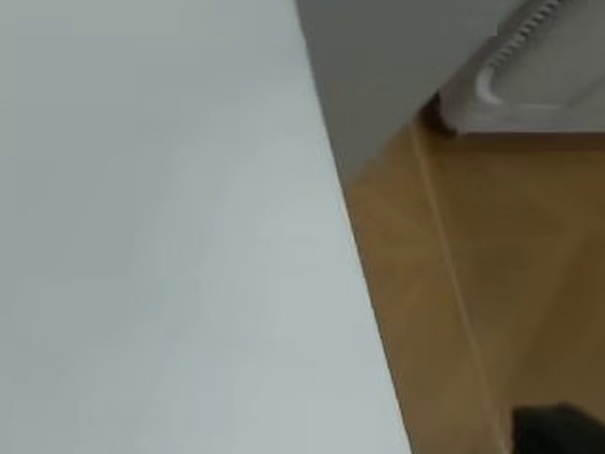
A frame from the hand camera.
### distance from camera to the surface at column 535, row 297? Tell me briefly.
Its depth is about 118.9 centimeters.

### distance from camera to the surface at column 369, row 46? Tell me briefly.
Its depth is about 81.3 centimeters.

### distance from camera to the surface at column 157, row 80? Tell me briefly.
Its depth is about 51.9 centimeters.

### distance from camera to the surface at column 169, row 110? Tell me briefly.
Its depth is about 51.4 centimeters.

